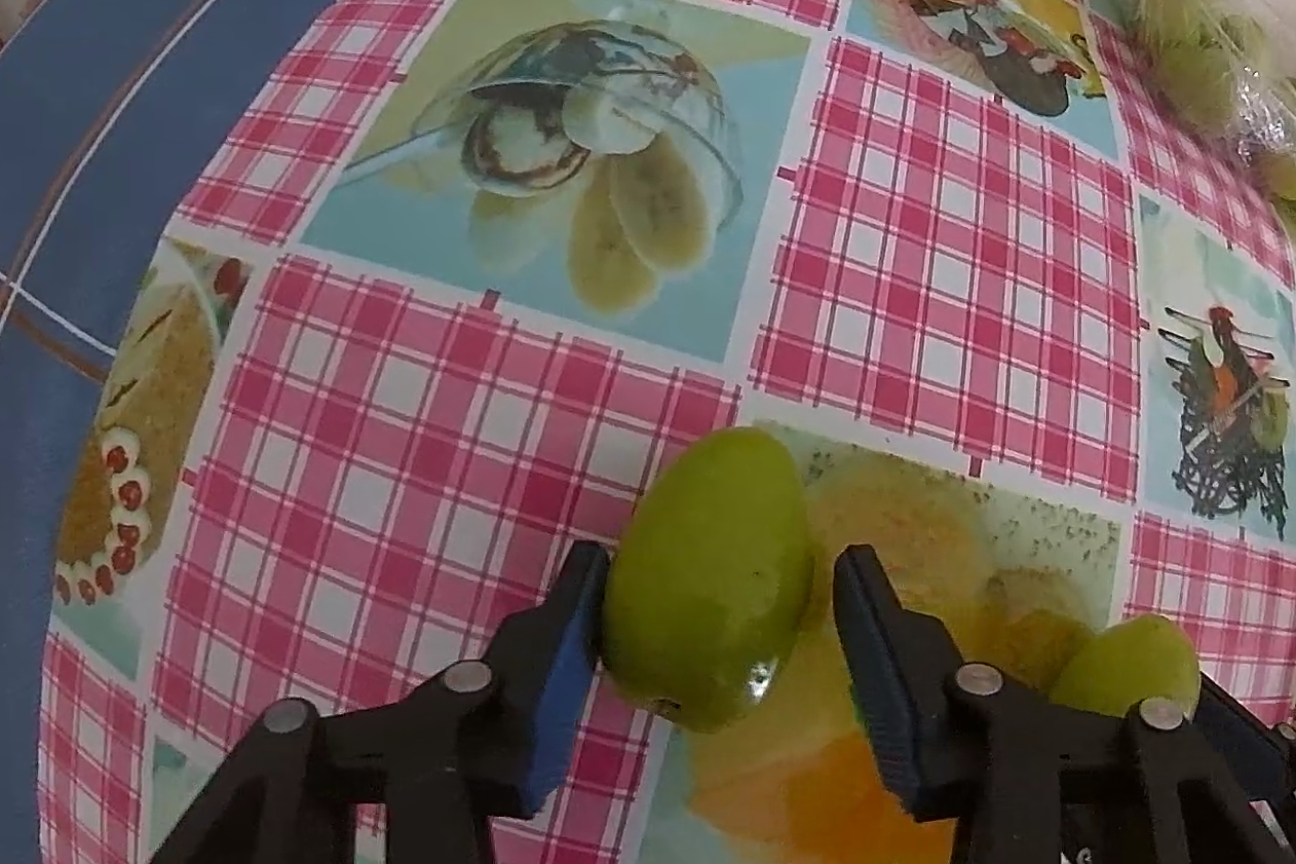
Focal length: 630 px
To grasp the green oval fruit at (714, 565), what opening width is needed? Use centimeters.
Maybe 3.4 centimeters.

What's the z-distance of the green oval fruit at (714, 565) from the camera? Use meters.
Somewhere near 0.101 meters.

